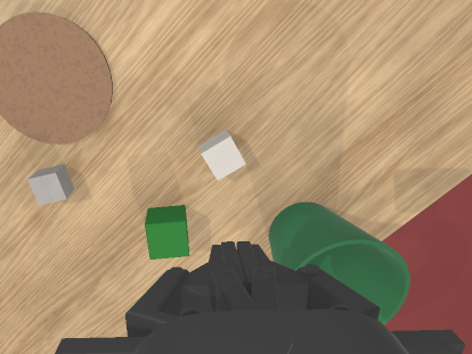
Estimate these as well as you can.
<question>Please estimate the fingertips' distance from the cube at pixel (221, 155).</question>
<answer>~13.0 centimetres</answer>
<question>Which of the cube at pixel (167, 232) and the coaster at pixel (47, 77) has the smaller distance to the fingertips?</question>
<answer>the cube</answer>
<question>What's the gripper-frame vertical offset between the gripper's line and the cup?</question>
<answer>down: 8.4 centimetres</answer>
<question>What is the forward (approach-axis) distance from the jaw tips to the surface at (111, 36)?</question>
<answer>~14.9 centimetres</answer>
